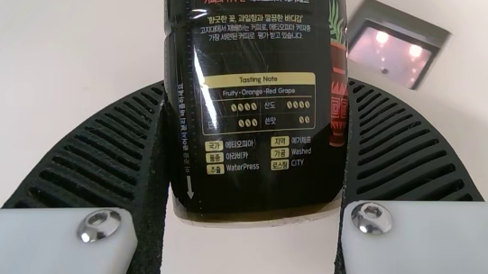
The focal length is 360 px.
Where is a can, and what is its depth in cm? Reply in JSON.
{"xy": [255, 11], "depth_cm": 9.6}
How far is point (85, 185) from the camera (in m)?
0.08
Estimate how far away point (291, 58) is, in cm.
9.7
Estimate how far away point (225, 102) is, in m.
0.09
